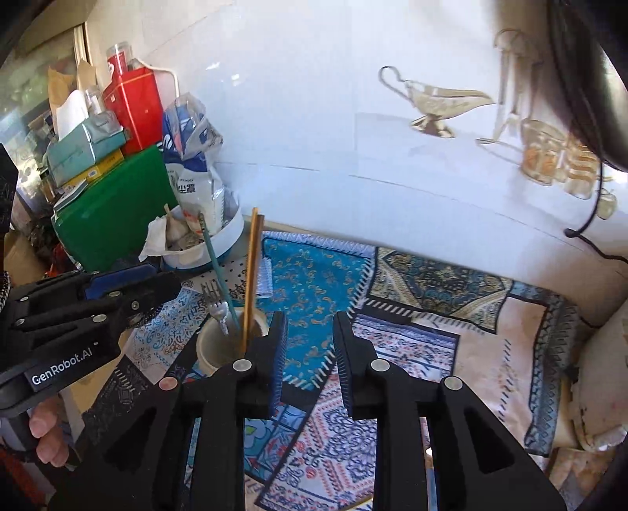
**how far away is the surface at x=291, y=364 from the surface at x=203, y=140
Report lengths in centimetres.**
Roughly 35.5 centimetres.

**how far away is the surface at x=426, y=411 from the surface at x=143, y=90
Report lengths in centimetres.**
Roughly 62.0 centimetres.

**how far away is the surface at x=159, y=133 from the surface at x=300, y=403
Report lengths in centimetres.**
Roughly 58.4 centimetres.

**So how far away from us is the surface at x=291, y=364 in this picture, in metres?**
Roughly 0.323 metres from the viewpoint.

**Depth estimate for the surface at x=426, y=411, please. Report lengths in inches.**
Estimated at 2.4 inches.

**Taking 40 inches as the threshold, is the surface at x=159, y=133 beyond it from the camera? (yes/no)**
no

